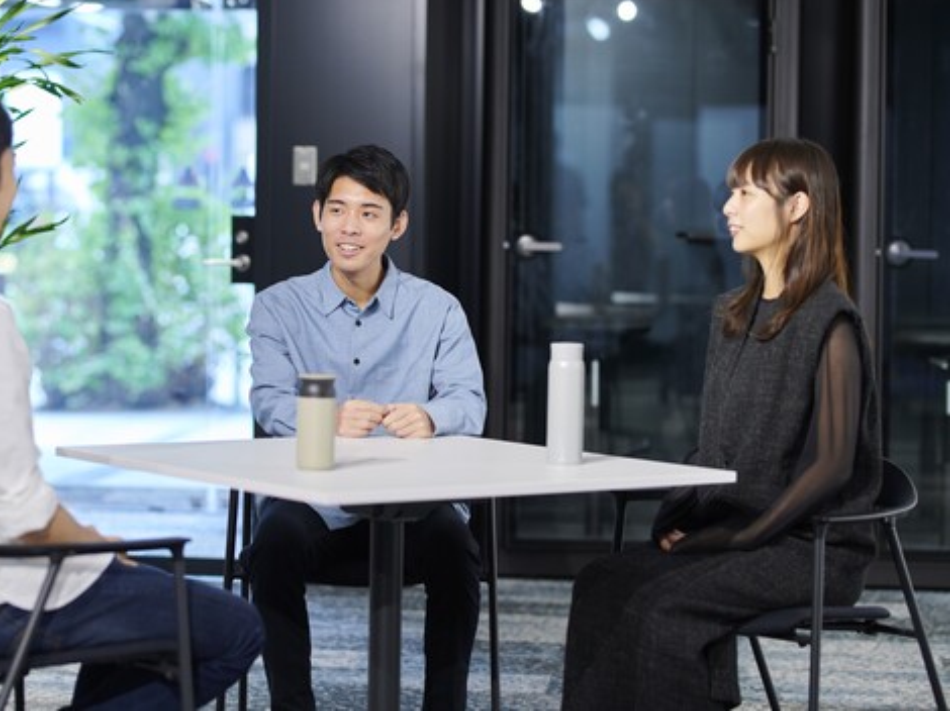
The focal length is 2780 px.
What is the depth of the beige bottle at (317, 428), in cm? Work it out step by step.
Edges: (317, 374), (316, 471)
Actual size ~ 17.2 cm
Size in pixels = sqrt((317 - 316)**2 + (471 - 374)**2) = 97 px
Distance from the camera = focal length * actual size / size in pixels = 2780 * 17.2 / 97 = 492.9 cm
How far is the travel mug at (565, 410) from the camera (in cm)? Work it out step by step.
Edges: (567, 341), (564, 464)
Actual size ~ 22.5 cm
Size in pixels = sqrt((567 - 564)**2 + (464 - 341)**2) = 123 px
Distance from the camera = focal length * actual size / size in pixels = 2780 * 22.5 / 123 = 508.5 cm
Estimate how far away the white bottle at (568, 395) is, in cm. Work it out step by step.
Edges: (567, 341), (564, 464)
Actual size ~ 22.4 cm
Size in pixels = sqrt((567 - 564)**2 + (464 - 341)**2) = 123 px
Distance from the camera = focal length * actual size / size in pixels = 2780 * 22.4 / 123 = 506.3 cm
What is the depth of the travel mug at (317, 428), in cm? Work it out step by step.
Edges: (317, 374), (316, 471)
Actual size ~ 17.2 cm
Size in pixels = sqrt((317 - 316)**2 + (471 - 374)**2) = 97 px
Distance from the camera = focal length * actual size / size in pixels = 2780 * 17.2 / 97 = 492.9 cm
